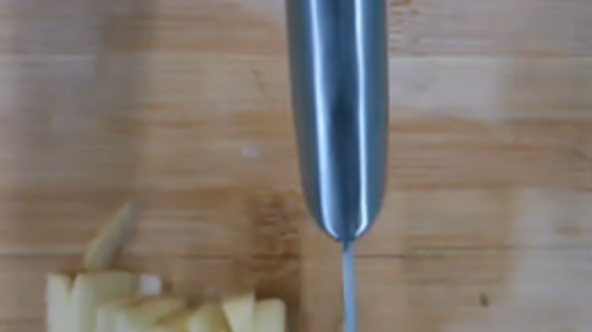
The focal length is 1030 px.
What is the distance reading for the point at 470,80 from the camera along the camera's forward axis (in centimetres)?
30.3

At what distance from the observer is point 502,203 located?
1.002 feet

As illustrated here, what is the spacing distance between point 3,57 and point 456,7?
0.441 feet

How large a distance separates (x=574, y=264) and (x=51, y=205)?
0.16 meters

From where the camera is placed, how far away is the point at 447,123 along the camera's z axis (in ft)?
1.00

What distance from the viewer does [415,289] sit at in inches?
12.16

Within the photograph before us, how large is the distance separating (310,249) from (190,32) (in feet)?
0.24

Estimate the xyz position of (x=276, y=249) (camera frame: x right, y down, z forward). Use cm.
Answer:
(-0.6, 2.5, 30.9)

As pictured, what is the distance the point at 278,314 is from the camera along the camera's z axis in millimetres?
285

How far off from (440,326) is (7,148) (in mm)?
139

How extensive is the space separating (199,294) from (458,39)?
0.356 feet

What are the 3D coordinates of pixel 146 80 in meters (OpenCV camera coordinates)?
(-0.044, -0.025, 0.307)

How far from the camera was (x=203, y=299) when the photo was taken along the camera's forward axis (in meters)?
0.31

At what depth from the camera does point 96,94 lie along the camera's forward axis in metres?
0.31

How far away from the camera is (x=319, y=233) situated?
30.8 centimetres

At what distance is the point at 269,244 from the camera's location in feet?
1.01

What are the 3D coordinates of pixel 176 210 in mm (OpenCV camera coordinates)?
(-35, 13, 309)
